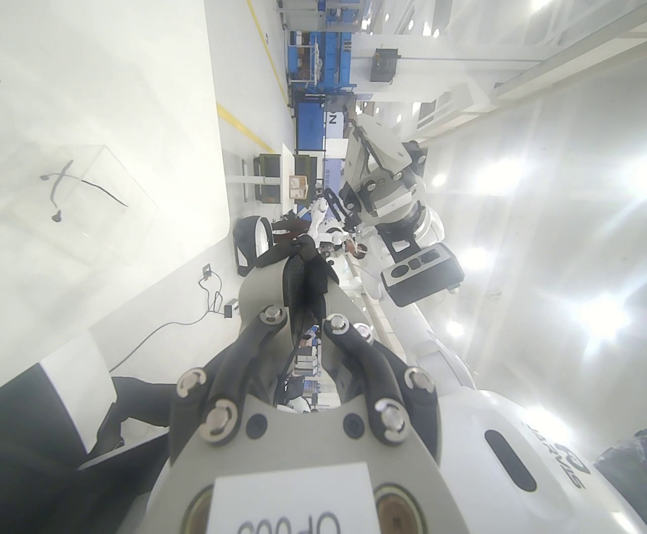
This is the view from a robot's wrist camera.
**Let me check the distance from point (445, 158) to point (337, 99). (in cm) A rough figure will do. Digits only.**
287

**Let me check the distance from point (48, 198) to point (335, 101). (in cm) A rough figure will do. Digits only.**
627

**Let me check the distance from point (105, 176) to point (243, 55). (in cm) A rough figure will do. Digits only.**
307

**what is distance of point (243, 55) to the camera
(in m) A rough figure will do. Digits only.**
2.41

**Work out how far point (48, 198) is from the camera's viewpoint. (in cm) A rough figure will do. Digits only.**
22

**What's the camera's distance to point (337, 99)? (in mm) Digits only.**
5185

